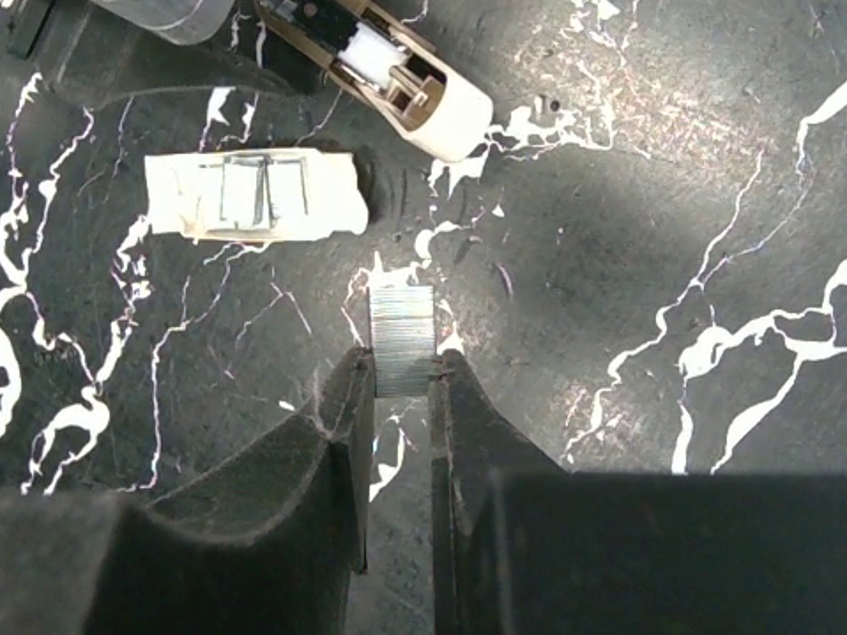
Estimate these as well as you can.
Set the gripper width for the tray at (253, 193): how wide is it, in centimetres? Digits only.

3.2

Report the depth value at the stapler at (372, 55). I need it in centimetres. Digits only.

24.5

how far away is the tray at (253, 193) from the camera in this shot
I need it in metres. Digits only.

0.267

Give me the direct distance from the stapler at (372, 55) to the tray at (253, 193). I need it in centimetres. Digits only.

6.4

